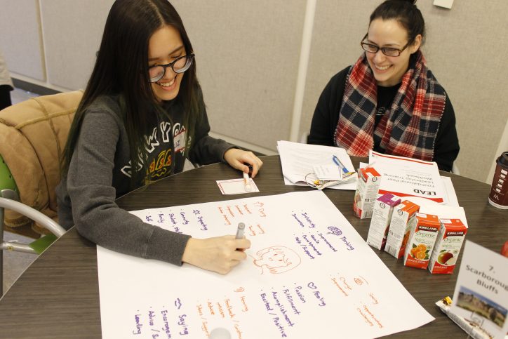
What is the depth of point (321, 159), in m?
1.308
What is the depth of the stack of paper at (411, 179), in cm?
125.9
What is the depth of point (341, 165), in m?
1.332
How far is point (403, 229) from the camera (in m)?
0.914
